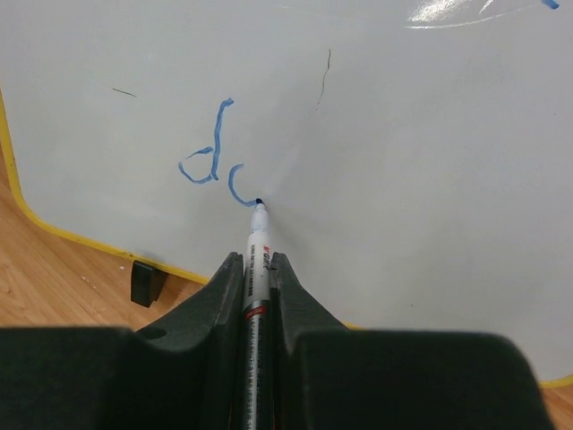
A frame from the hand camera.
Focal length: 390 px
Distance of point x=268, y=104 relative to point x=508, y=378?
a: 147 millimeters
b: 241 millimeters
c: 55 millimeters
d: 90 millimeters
a

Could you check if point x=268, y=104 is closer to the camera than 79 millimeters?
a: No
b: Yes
a

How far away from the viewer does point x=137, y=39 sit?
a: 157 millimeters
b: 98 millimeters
a

